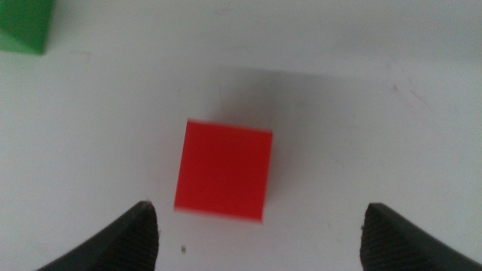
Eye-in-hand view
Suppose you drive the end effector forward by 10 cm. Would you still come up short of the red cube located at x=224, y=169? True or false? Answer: False
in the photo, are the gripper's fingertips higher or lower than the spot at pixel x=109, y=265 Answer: Higher
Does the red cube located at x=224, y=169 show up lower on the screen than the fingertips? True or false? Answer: False
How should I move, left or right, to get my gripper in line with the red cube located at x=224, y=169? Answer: left
